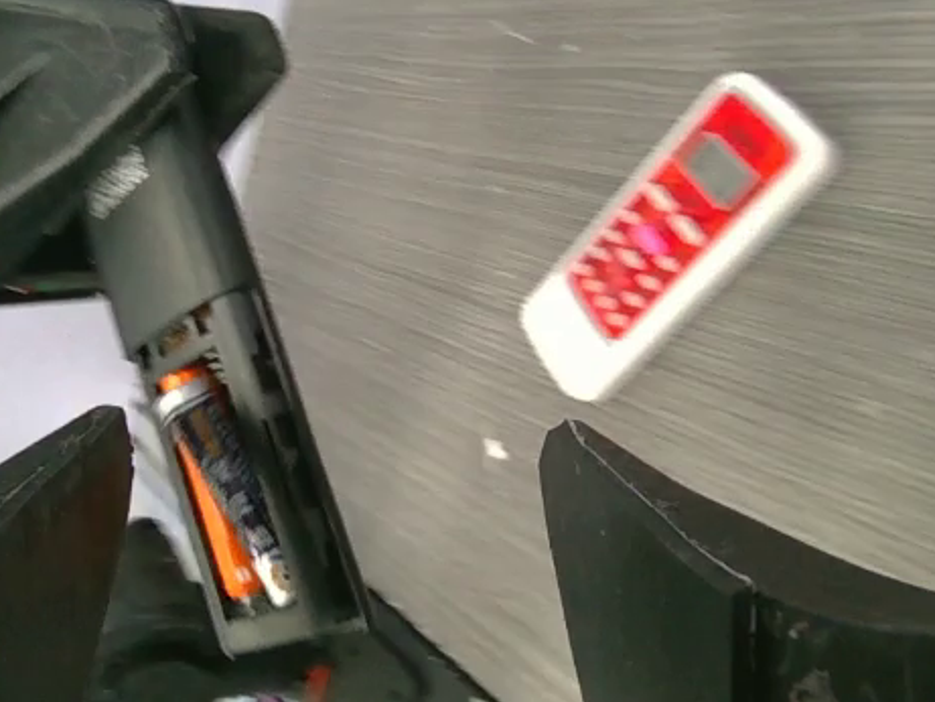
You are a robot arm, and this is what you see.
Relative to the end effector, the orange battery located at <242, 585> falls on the left.
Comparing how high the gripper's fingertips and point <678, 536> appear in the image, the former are higher.
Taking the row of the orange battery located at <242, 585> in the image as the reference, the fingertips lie above it.
